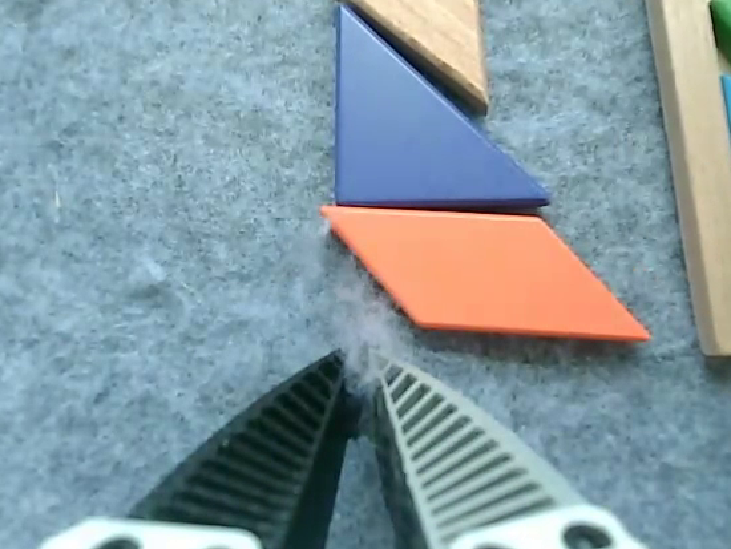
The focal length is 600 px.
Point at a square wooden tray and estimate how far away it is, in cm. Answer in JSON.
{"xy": [685, 142], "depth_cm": 12.8}
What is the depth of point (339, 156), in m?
0.131
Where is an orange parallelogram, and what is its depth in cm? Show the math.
Pixel: (485, 271)
Endpoints: (481, 331), (488, 214)
Span in the image = √((488 - 481)² + (331 - 214)²) = 117 px
Physical span ≈ 2.5 cm
Depth = focal length · physical span / span in the image = 600 · 2.5 / 117 = 12.8 cm
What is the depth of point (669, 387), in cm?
13.0
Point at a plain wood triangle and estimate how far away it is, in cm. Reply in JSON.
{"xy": [427, 16], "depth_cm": 13.3}
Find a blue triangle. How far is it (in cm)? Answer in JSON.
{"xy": [407, 142], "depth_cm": 13.0}
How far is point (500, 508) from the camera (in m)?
0.083
